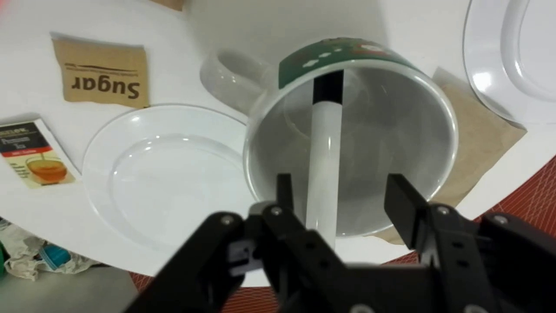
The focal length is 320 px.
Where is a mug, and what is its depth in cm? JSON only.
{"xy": [398, 138], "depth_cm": 21.3}
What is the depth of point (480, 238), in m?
0.115
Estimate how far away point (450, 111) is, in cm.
16.0
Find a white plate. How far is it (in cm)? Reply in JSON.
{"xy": [163, 168], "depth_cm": 27.1}
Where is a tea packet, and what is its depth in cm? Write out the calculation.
Pixel: (33, 154)
Opposite edges: (11, 124), (52, 184)
Size in the image = √((52 − 11)² + (184 − 124)²) = 73 px
Physical size ≈ 5.9 cm
Depth = focal length × physical size / size in the image = 320 × 5.9 / 73 = 25.9 cm
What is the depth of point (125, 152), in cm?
26.1
